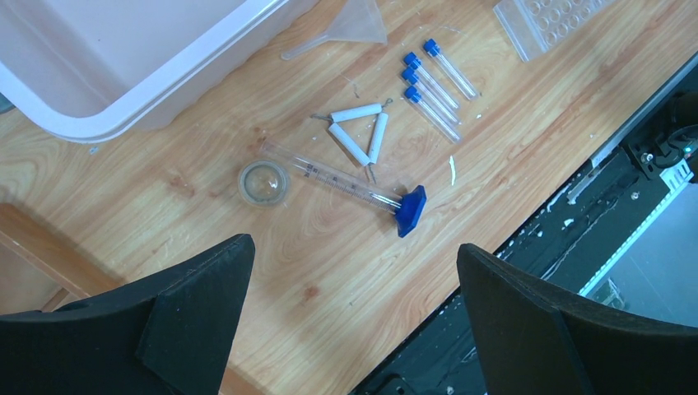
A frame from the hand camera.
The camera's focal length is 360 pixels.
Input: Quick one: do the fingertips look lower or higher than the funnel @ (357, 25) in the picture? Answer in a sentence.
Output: In the picture, the fingertips appear lower than the funnel @ (357, 25).
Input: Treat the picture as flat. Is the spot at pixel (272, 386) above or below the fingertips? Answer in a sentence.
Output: In the picture, the spot at pixel (272, 386) is below the fingertips.
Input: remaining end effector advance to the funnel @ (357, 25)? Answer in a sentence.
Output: To be level with the funnel @ (357, 25), the gripper must still advance 29.6 cm.
